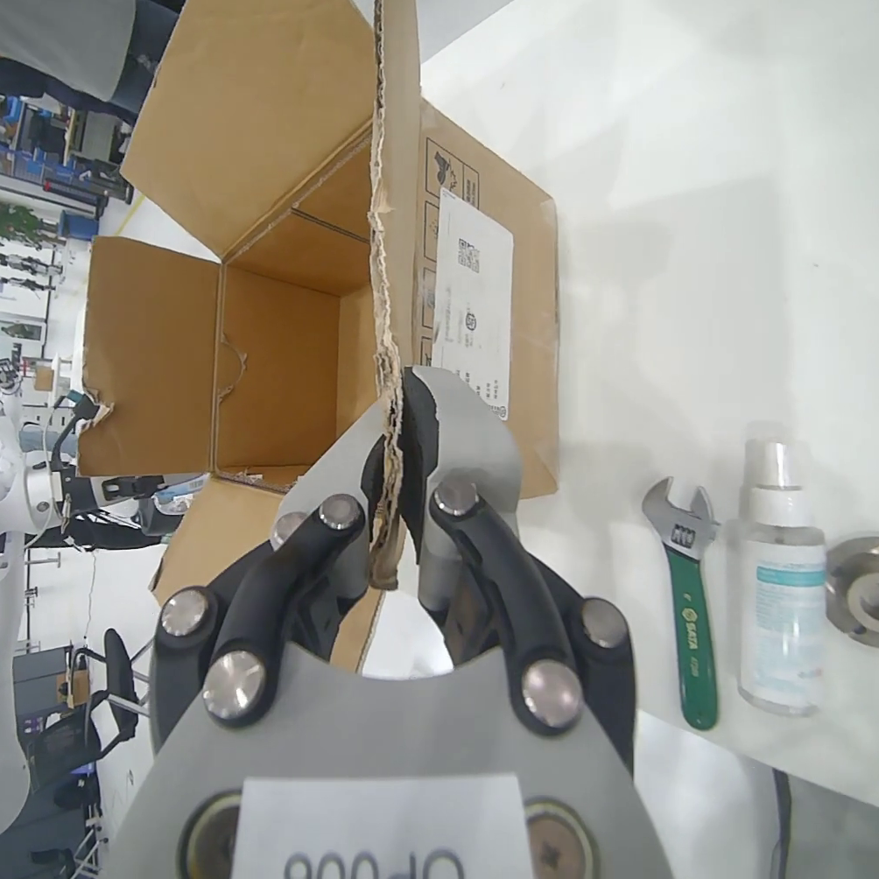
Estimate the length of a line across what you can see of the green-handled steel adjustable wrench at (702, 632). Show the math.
True size ≈ 12.3 cm
Endpoints: (678, 507), (717, 708)
Size in pixels = sqrt((717 - 678)^2 + (708 - 507)^2) = 205 px
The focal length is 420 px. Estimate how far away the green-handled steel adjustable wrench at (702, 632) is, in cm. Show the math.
Distance = focal length * true size / size in pixels = 420 * 12.3 / 205 = 25.2 cm
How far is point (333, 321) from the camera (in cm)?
54.2
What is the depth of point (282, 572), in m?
0.074
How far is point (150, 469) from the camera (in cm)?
40.3
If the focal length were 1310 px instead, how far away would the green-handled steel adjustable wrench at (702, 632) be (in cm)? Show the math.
Distance = focal length * true size / size in pixels = 1310 * 12.3 / 205 = 78.6 cm
